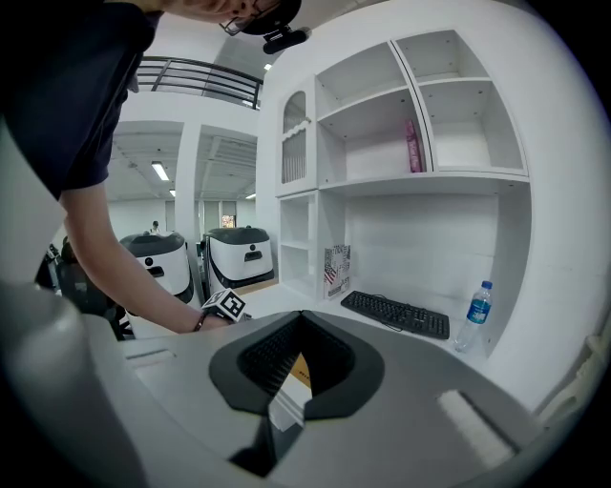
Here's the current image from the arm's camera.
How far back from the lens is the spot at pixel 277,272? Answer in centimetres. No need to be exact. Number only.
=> 141
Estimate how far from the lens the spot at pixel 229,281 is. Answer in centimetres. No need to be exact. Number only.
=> 104
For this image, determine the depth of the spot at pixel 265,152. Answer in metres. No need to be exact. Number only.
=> 1.49
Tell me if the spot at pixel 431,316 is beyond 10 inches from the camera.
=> Yep.
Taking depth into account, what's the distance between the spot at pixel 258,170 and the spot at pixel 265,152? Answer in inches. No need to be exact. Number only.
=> 11
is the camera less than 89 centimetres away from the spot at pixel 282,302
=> Yep.
